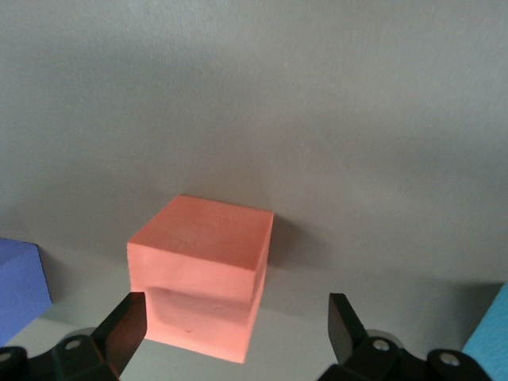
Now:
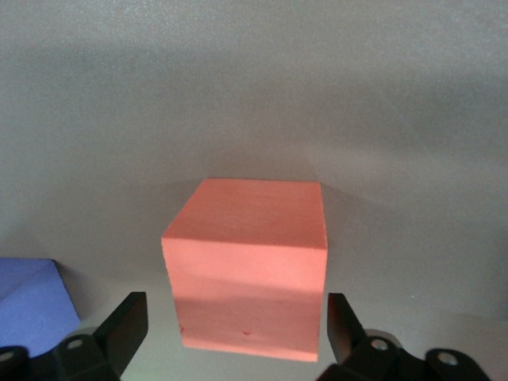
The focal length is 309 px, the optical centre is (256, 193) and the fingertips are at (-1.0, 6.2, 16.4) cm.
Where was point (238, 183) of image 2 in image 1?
[204, 203]
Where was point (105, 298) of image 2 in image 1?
[77, 285]
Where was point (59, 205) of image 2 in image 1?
[50, 198]
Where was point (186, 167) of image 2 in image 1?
[164, 182]
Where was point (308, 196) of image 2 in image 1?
[259, 223]
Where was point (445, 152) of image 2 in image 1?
[378, 204]
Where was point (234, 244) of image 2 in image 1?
[184, 256]
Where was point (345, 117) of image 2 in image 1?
[299, 163]
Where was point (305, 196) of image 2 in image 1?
[256, 223]
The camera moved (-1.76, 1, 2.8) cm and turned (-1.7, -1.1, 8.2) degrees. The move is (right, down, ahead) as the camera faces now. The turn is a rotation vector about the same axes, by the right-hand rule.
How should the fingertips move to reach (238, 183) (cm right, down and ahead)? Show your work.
Match in image 1: (204, 203)
Lens distortion: small
Without the rotation = (204, 203) rotated by (1.7, 1.1, -8.2) degrees = (211, 201)
Disparity in x = 211 - 238 = -27 px
Pixels from centre = 211 - 256 = -45 px
Depth = (focal length * move right - pixels from centre * move ahead) / disparity = (309 * (-1.76) - (-45) * 2.8) / (-27) = (-543.84 - (-126)) / (-27) = -417.84 / (-27) = 15.5 cm
Right of the camera = (x - centre x) * depth / focal length = (238 - 256) * 15.5 / 309 = -0.9 cm
Down from the camera = (y - centre y) * depth / focal length = (183 - 193) * 15.5 / 309 = -0.5 cm
From the fingertips = (right, down, depth) - fingertips = (-0.9, -0.5, 15.5) - (-1.0, 6.2, 16.4) = (0.1, -6.7, -0.9) cm
Between the fingers? no
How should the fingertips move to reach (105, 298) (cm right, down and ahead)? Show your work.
Match in image 1: (77, 285)
Lens distortion: small
Without the rotation = (77, 285) rotated by (1.7, 1.1, -8.2) degrees = (100, 298)
Disparity in x = 100 - 105 = -5 px, too small to triangulate
Depth ≈ 22.0 cm
Right of the camera ≈ -10.9 cm
Down from the camera ≈ 7.6 cm
From the fingertips = (right, down, depth) - fingertips = (-10.9, 7.6, 22.0) - (-1.0, 6.2, 16.4) = (-9.9, 1.4, 5.6) cm
Between the fingers? no
